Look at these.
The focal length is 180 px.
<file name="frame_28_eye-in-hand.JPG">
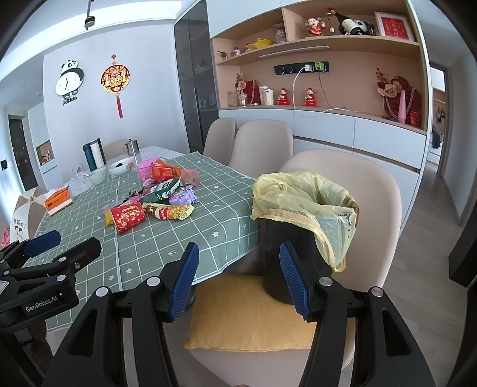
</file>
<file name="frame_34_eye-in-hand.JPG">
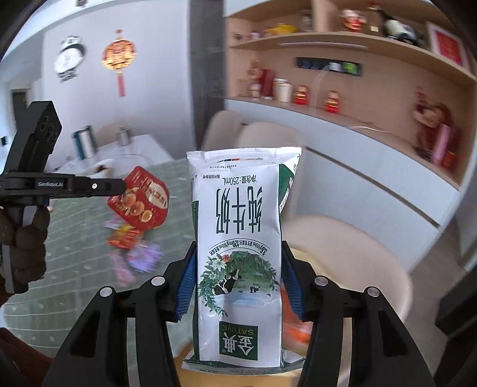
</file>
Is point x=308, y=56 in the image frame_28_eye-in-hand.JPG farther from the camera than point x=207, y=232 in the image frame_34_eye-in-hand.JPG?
Yes.

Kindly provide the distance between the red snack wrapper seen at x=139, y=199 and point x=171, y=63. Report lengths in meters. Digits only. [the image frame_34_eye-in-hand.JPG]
2.244

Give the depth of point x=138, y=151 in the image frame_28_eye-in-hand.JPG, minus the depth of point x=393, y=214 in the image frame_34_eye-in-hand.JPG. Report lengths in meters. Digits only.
0.611

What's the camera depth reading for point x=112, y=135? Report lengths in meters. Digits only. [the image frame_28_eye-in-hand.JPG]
1.737

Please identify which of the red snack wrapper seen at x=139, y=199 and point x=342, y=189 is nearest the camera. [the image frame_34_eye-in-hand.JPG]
red snack wrapper seen at x=139, y=199

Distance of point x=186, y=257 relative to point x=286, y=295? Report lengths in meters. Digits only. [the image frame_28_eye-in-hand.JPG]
0.400

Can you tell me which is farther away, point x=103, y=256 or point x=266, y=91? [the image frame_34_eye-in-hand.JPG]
point x=266, y=91

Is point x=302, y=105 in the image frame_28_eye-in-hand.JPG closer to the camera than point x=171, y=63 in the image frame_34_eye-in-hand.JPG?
Yes.

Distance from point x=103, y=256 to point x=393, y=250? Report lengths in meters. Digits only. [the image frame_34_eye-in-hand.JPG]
1.174

